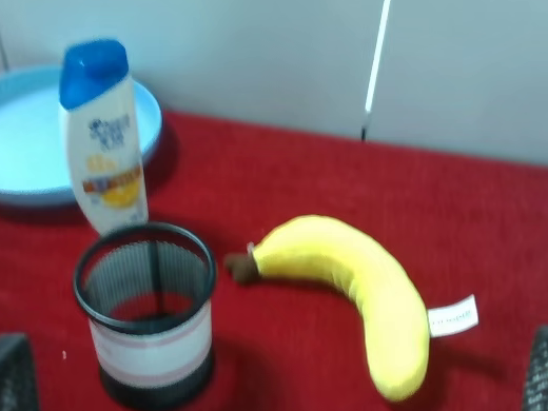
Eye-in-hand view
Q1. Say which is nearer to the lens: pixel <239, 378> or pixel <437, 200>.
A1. pixel <239, 378>

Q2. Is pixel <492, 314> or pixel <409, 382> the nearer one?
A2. pixel <409, 382>

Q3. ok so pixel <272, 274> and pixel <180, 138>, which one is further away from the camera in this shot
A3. pixel <180, 138>

